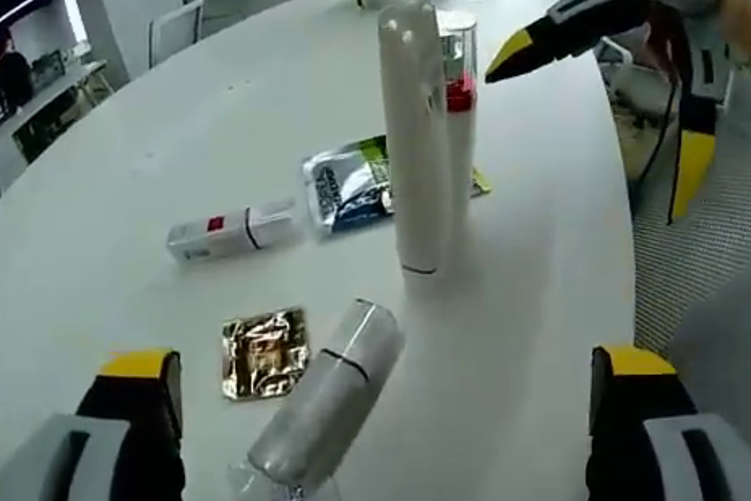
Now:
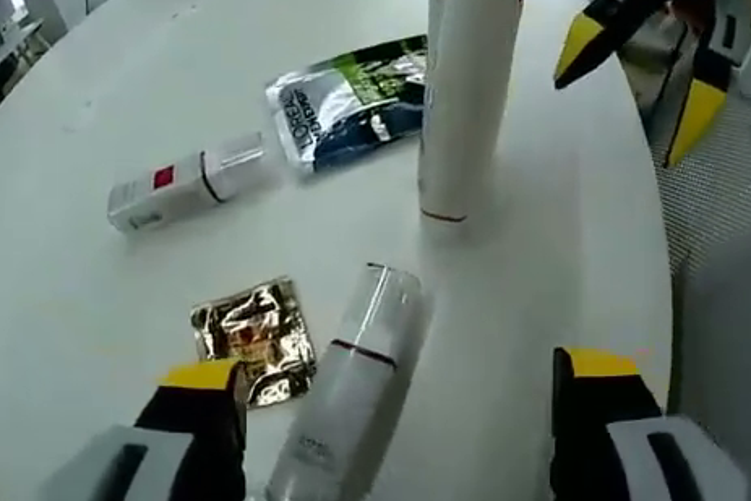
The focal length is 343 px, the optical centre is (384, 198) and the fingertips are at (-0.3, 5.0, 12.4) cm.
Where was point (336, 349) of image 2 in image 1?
[323, 356]
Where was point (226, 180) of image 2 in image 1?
[264, 232]
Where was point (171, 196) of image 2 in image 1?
[219, 239]
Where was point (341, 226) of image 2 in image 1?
[347, 274]
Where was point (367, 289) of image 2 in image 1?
[355, 318]
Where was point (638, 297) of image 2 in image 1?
[600, 338]
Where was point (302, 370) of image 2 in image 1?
[299, 373]
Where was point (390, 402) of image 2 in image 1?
[360, 403]
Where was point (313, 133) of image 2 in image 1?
[335, 203]
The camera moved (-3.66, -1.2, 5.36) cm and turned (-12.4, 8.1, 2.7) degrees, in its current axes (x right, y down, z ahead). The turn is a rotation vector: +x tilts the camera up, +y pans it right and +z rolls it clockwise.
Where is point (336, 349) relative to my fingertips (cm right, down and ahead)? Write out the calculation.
Match in image 1: (323, 356)
Lens distortion: too large to triangulate
Depth by eye ≈ 13.2 cm
Right of the camera ≈ -2.0 cm
Down from the camera ≈ 6.3 cm
Offset = (right, down, depth) − fingertips = (-2.0, 6.3, 13.2) − (-0.3, 5.0, 12.4) = (-1.7, 1.3, 0.8) cm
Between the fingers? maybe
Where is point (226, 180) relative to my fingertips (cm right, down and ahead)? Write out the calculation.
Match in image 1: (264, 232)
Lens distortion: too large to triangulate
Depth by eye ≈ 19.7 cm
Right of the camera ≈ -9.8 cm
Down from the camera ≈ -1.1 cm
Offset = (right, down, depth) − fingertips = (-9.8, -1.1, 19.7) − (-0.3, 5.0, 12.4) = (-9.5, -6.1, 7.3) cm
Between the fingers? no
